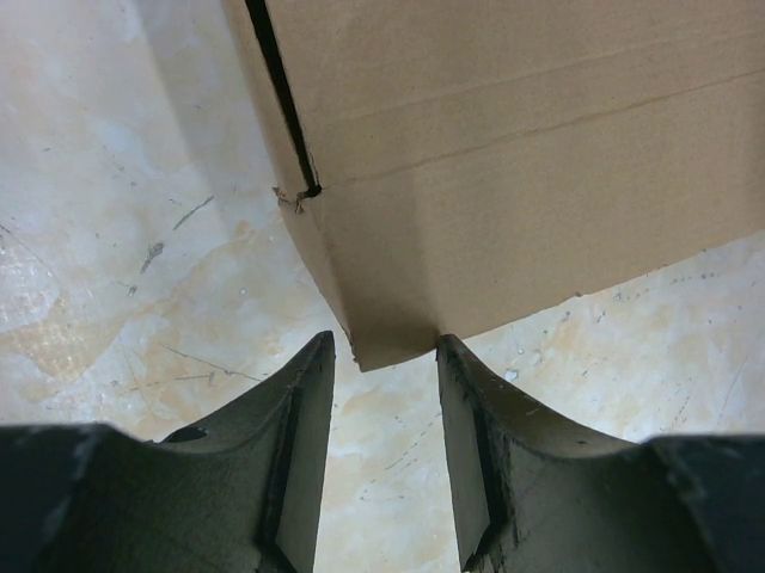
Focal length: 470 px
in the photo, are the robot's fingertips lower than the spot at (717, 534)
No.

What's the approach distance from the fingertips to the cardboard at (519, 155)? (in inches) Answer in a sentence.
Ignoring sideways offset, the cardboard at (519, 155) is ahead of the fingertips along the tool axis by 1.7 in.

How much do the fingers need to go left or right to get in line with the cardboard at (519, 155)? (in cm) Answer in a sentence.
With respect to the gripper tips, the lateral displacement of the cardboard at (519, 155) is 3.9 cm right.

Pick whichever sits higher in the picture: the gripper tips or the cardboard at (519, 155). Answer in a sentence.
In the picture, the cardboard at (519, 155) appears higher than the gripper tips.

